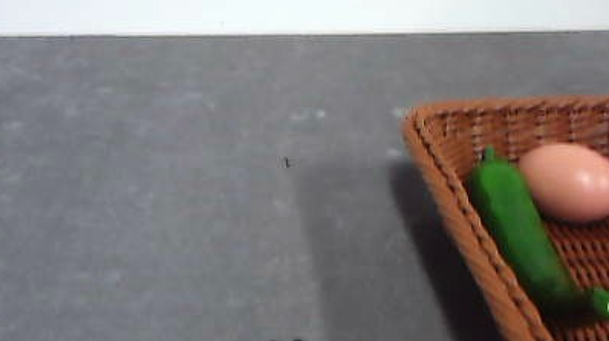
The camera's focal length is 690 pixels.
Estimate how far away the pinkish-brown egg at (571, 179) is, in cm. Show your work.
Real size ≈ 4.3 cm
Endpoints: (571, 144), (571, 220)
Size in the image = 220 − 144 = 76 px
Depth = focal length × real size / size in the image = 690 × 4.3 / 76 = 39.0 cm
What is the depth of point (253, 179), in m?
0.47
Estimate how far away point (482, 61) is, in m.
0.66
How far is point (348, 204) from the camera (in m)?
0.44
